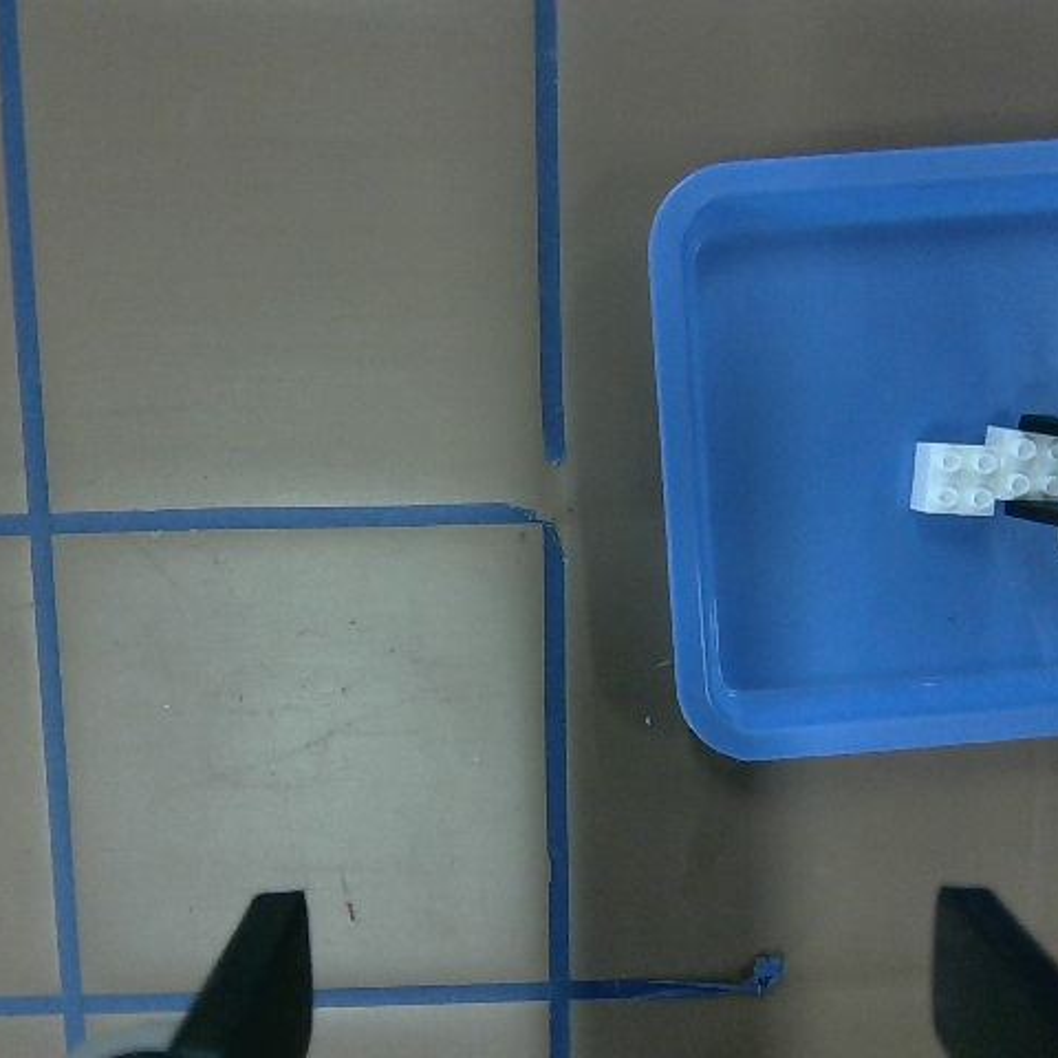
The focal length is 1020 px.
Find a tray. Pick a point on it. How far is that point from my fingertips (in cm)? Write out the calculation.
Where the fingertips would meet: pixel (627, 899), depth ≈ 16.0 cm
Tray: pixel (858, 307), depth ≈ 47.7 cm
Forward = object depth - fingertip depth = 47.7 - 16.0 = 31.7 cm
Right of the fingertips ≈ 13.2 cm
Down from the fingertips ≈ -16.3 cm
Total distance = √(forward² + right² + down²) = √(31.7² + 13.2² + (-16.3)²) = 38.0 cm
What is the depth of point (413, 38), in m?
0.460
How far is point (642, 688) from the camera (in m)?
0.494
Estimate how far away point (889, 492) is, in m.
0.486
